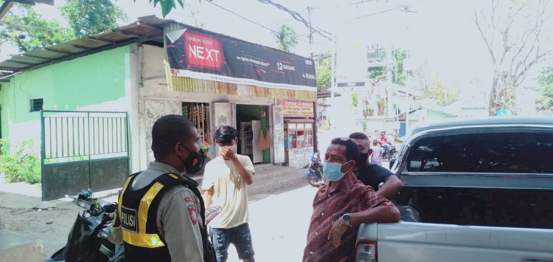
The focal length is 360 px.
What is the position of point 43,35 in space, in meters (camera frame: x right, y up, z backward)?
(-10.02, 4.13, -15.42)

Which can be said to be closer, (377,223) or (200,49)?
(377,223)

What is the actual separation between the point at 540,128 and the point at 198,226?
8.85 feet

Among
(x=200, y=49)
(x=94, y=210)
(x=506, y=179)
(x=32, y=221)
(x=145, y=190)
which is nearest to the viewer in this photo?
(x=145, y=190)

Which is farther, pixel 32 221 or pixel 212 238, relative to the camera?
pixel 32 221

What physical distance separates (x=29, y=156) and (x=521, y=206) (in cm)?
1148

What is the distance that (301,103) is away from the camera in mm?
13539

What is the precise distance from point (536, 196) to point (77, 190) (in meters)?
7.82

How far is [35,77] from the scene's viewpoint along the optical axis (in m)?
10.6

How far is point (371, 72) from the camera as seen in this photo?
38.7 metres

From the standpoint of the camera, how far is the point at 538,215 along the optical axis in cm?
301

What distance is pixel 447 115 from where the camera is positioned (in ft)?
118

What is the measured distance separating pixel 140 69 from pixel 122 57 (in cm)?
52

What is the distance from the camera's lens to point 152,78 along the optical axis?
26.1 feet

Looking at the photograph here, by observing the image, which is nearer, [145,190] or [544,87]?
[145,190]

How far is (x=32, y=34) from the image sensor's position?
15477 millimetres

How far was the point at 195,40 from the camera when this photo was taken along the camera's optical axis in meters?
7.39

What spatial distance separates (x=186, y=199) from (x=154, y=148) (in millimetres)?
336

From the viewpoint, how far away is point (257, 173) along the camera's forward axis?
10477mm

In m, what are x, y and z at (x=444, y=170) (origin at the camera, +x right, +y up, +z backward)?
(1.68, -0.40, -3.57)

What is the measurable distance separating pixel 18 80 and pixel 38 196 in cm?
540

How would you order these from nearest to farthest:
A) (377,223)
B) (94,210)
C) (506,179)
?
(377,223)
(94,210)
(506,179)

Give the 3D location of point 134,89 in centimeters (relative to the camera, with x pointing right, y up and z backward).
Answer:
(-313, 91, -789)
